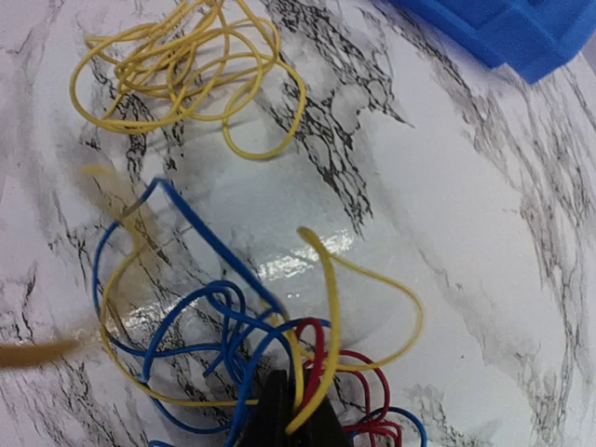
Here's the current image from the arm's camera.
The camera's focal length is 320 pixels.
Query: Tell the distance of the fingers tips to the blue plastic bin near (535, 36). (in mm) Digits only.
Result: 180
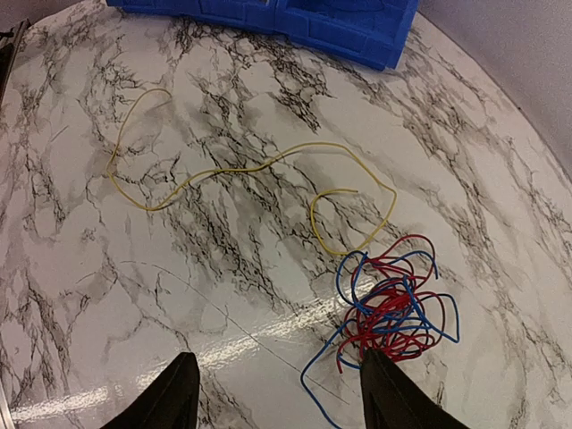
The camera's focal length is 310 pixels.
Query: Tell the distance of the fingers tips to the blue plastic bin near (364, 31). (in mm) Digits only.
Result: 331
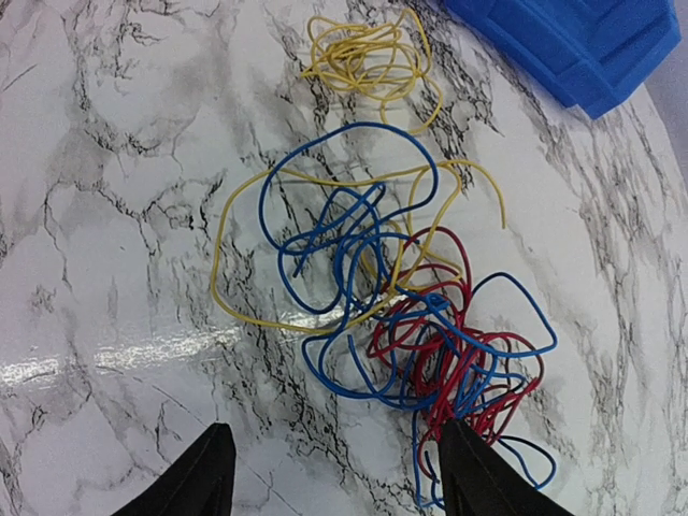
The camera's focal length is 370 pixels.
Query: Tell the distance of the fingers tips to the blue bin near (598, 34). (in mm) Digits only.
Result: 407
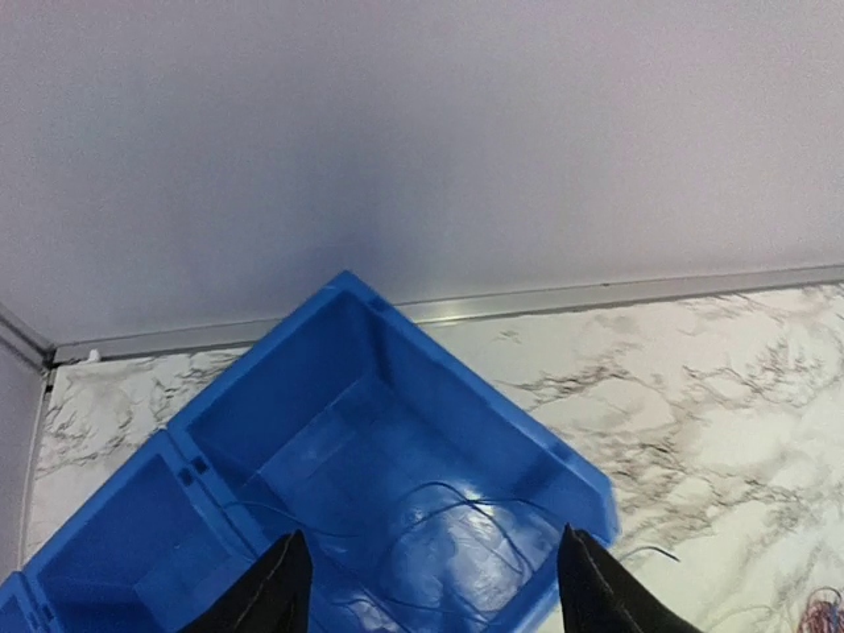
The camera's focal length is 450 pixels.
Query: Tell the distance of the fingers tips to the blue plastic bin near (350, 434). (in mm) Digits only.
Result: 251
